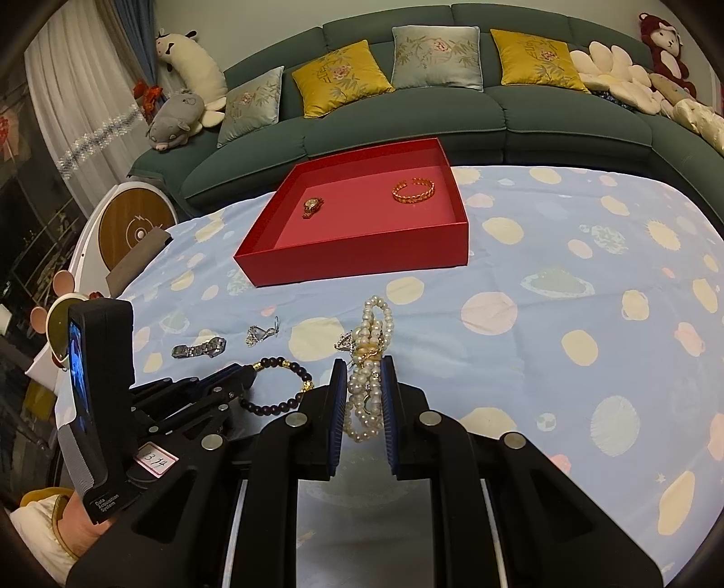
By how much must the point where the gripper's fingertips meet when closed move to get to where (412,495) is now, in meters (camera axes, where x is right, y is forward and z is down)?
(0.030, 0.008, 0.089)

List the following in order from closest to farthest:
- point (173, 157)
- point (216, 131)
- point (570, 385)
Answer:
point (570, 385)
point (173, 157)
point (216, 131)

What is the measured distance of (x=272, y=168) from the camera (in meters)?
0.951

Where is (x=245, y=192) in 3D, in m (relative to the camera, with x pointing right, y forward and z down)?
(-0.498, 1.058, -0.430)

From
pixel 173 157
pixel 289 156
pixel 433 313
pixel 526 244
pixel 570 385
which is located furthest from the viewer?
pixel 173 157

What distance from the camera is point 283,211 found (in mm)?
384

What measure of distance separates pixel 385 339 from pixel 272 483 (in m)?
0.096

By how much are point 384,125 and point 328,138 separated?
0.205 meters

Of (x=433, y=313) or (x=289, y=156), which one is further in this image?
(x=289, y=156)

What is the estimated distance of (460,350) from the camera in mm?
198

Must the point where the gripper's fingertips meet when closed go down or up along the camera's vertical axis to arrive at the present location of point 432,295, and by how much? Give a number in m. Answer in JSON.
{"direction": "up", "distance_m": 0.035}

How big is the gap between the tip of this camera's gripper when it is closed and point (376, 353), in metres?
0.010

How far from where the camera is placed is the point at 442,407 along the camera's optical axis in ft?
0.568

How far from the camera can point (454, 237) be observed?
22.8 cm

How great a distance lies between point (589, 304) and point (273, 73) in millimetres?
1628

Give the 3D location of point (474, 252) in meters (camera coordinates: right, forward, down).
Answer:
(0.112, 0.260, -0.041)

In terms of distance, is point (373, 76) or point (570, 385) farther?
point (373, 76)

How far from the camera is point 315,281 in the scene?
0.293m

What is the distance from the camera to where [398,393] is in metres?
0.092

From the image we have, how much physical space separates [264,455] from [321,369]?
0.160m

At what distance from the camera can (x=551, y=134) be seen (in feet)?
2.117

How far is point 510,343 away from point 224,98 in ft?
6.149

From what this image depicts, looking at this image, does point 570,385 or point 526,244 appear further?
point 526,244

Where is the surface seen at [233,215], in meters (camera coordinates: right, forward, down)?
(-0.243, 0.472, -0.148)

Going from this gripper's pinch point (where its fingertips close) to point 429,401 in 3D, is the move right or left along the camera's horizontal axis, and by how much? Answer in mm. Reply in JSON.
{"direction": "right", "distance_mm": 45}

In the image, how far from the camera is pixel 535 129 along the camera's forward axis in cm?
65.7

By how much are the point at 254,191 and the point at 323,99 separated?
0.518m
